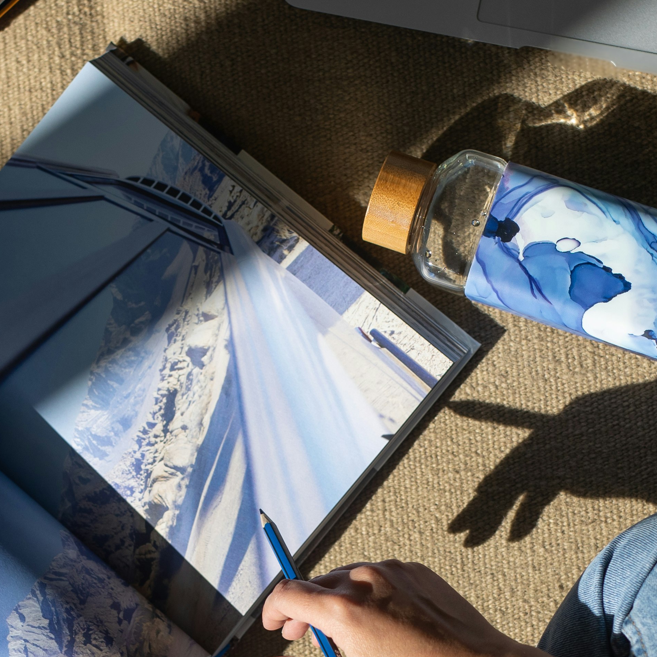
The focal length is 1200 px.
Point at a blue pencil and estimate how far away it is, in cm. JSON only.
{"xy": [329, 648], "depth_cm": 57.9}
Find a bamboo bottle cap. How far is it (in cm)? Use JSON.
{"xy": [396, 200], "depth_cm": 63.1}
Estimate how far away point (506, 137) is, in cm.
67.1
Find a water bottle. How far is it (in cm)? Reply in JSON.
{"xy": [603, 266], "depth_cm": 61.6}
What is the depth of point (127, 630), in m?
0.65
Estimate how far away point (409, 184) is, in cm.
63.1
